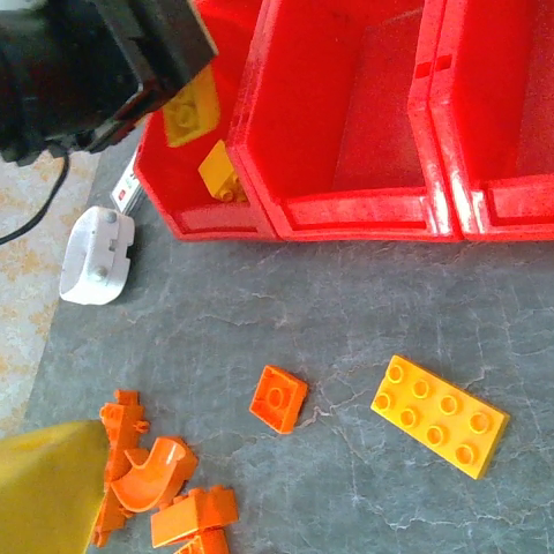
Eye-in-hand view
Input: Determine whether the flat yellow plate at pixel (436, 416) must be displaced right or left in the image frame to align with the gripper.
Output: left
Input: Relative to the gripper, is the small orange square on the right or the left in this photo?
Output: left
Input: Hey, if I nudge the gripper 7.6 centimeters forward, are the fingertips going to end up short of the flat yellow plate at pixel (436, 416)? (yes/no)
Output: yes
